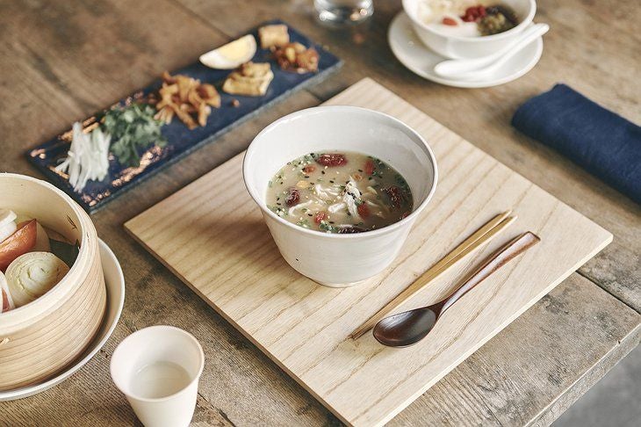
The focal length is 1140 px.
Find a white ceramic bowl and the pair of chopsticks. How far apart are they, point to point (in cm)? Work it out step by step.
White ceramic bowl: pixel (347, 138), depth ≈ 95.6 cm
Pair of chopsticks: pixel (442, 267), depth ≈ 93.6 cm
Gap in the image plane ≈ 13.2 cm
Depth gap = 95.6 - 93.6 = 2.0 cm
Straight-line distance = sqrt(gap in the image plane^2 + depth gap^2) = sqrt(13.2^2 + 2.0^2) = 13.4 cm
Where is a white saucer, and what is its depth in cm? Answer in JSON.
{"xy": [429, 59], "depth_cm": 115.9}
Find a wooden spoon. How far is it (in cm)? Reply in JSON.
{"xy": [431, 314], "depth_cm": 89.4}
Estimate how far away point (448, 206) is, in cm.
99.5
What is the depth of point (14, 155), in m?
1.058
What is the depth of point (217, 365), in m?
0.890
